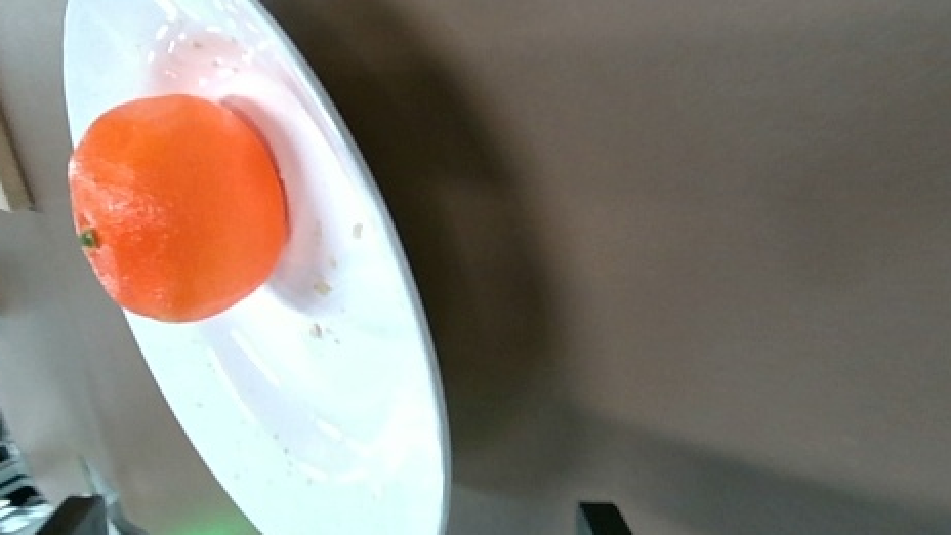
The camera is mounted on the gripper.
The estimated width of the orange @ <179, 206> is 6cm.
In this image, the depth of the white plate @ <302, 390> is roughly 29cm.
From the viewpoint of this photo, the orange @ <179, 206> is 22cm away.
